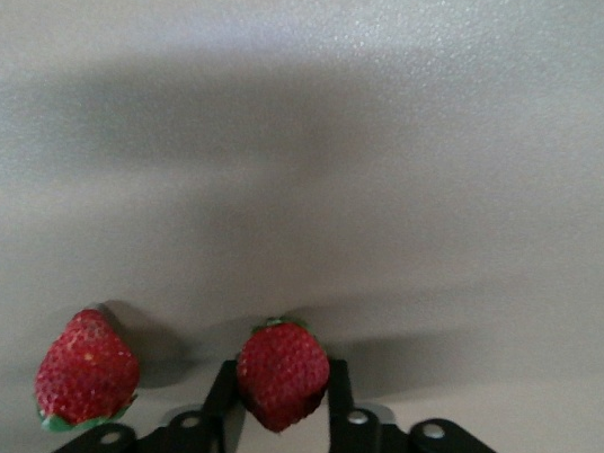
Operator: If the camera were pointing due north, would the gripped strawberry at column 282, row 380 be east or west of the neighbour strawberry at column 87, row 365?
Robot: east
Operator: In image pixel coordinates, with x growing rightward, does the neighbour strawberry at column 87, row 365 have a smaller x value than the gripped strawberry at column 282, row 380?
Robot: yes
